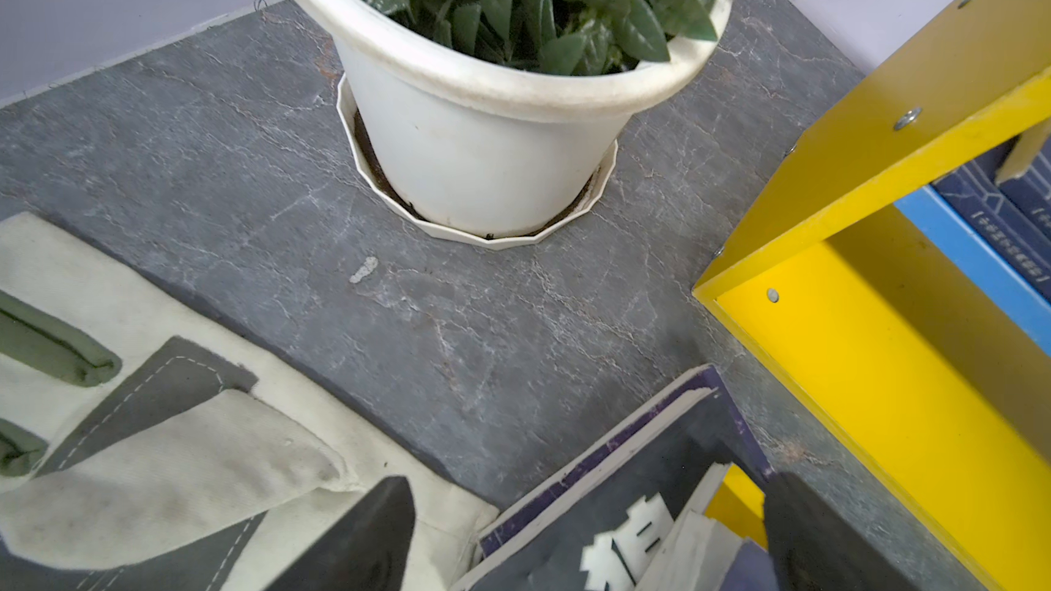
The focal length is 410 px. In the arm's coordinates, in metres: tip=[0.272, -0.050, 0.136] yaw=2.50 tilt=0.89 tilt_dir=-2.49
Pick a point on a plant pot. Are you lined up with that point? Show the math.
Plant pot: at (493, 140)
Spot straight below the gripper: (493, 472)
Offset right in the image ≈ -0.022 m
Offset up in the image ≈ 0.108 m
Image right, in the arm's axes = (cos(yaw), sin(yaw)) = (cos(2.50), sin(2.50)) = (-0.801, 0.598)
Image up, in the arm's axes = (-sin(yaw), cos(yaw)) = (-0.598, -0.801)
Move = offset right * image right + offset up * image up = -0.022 * (-0.801, 0.598) + 0.108 * (-0.598, -0.801) = (-0.047, -0.100) m
Target = tip + move = (0.272, -0.050) + (-0.047, -0.100) = (0.225, -0.150) m
Distance to move = sqrt((-0.047)^2 + (-0.100)^2) = 0.110 m
Lined up (within 0.02 m)? 0.110 >= 0.02, so no
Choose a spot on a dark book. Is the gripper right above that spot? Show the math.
Dark book: at (555, 583)
Spot straight below the gripper: (493, 472)
Offset right in the image ≈ 0.023 m
Offset up in the image ≈ -0.038 m
Image right, in the arm's axes = (cos(yaw), sin(yaw)) = (cos(2.50), sin(2.50)) = (-0.801, 0.598)
Image up, in the arm's axes = (-sin(yaw), cos(yaw)) = (-0.598, -0.801)
Move = offset right * image right + offset up * image up = 0.023 * (-0.801, 0.598) + (-0.038) * (-0.598, -0.801) = (0.004, 0.044) m
Target = tip + move = (0.272, -0.050) + (0.004, 0.044) = (0.276, -0.006) m
Distance to move = sqrt(0.004^2 + 0.044^2) = 0.044 m
Lined up (within 0.02 m)? 0.044 >= 0.02, so no
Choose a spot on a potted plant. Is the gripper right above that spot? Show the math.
Potted plant: at (497, 18)
Spot straight below the gripper: (493, 472)
Offset right in the image ≈ -0.028 m
Offset up in the image ≈ 0.120 m
Image right, in the arm's axes = (cos(yaw), sin(yaw)) = (cos(2.50), sin(2.50)) = (-0.801, 0.598)
Image up, in the arm's axes = (-sin(yaw), cos(yaw)) = (-0.598, -0.801)
Move = offset right * image right + offset up * image up = -0.028 * (-0.801, 0.598) + 0.120 * (-0.598, -0.801) = (-0.049, -0.113) m
Target = tip + move = (0.272, -0.050) + (-0.049, -0.113) = (0.223, -0.163) m
Distance to move = sqrt((-0.049)^2 + (-0.113)^2) = 0.123 m
Lined up (within 0.02 m)? 0.123 >= 0.02, so no
